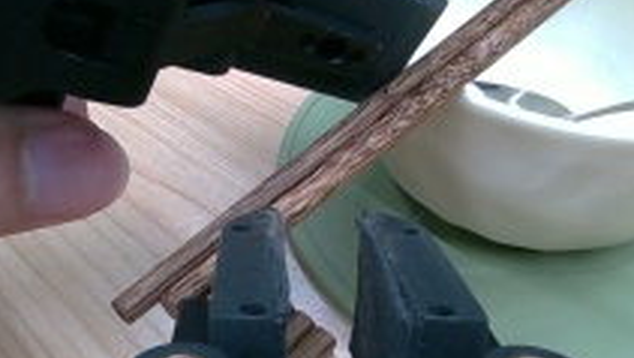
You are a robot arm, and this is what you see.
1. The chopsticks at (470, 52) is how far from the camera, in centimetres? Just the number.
14.1
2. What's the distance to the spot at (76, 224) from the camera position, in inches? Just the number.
8.0
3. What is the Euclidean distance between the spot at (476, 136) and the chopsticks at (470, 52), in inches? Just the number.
0.7
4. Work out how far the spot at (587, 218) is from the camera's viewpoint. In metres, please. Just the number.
0.160
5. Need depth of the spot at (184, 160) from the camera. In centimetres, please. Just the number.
22.6
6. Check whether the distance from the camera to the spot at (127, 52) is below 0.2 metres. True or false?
True
